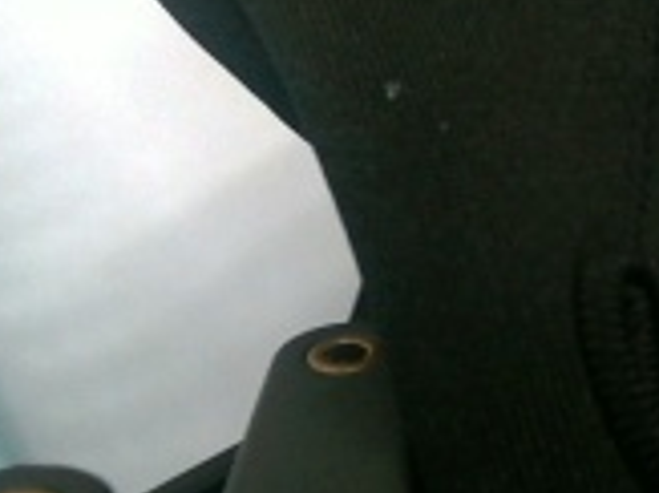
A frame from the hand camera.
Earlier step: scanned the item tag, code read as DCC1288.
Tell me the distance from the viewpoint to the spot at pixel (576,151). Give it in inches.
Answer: 2.8 inches.
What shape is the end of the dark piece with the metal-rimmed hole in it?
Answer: It has a rounded end.
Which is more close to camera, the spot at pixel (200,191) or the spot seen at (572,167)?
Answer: The spot seen at (572,167).
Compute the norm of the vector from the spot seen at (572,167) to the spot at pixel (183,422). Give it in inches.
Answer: 6.5 inches.
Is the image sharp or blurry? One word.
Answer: Blurry
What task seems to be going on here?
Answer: Possibly handling dark fabric
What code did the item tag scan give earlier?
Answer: The tag scan gave DCC1288.
